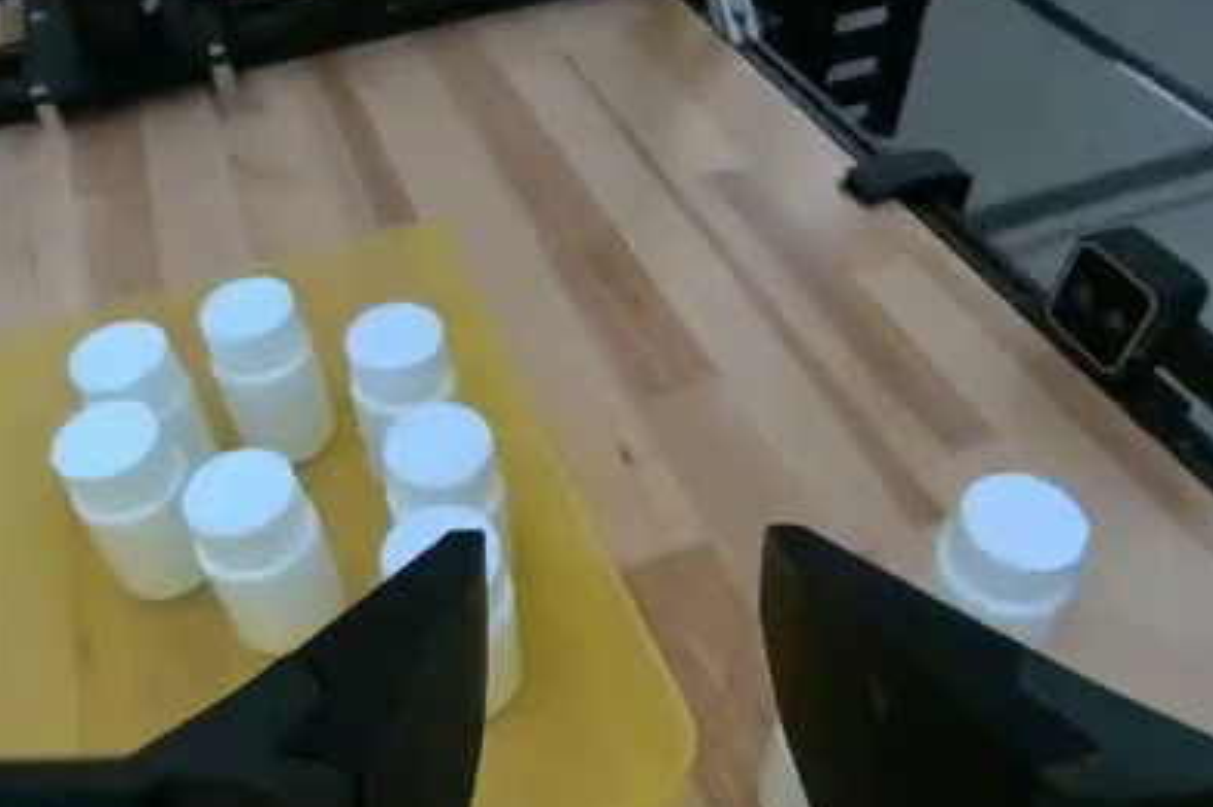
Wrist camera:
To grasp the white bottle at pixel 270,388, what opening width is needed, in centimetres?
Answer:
3.6 cm
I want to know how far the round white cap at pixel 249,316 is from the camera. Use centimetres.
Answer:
Somewhere near 37.1 cm.
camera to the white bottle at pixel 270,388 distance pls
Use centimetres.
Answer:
37.6 cm from the camera.
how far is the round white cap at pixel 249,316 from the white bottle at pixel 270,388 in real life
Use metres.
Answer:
About 0.028 m apart.
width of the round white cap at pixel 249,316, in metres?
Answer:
Looks like 0.036 m.
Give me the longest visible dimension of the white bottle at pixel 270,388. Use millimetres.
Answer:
Around 75 mm long.
